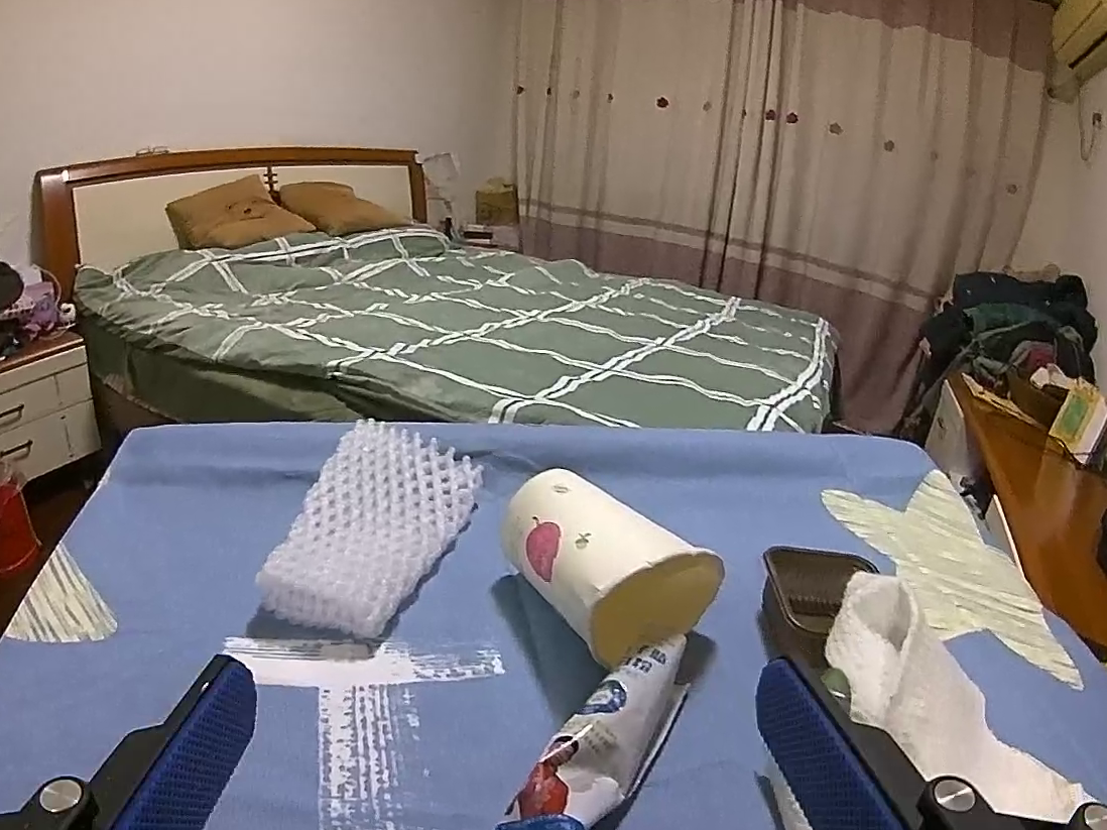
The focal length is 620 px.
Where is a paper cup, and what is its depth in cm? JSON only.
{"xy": [613, 574], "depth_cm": 22.9}
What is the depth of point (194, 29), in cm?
161.6
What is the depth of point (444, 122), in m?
2.865
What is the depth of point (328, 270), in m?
1.833
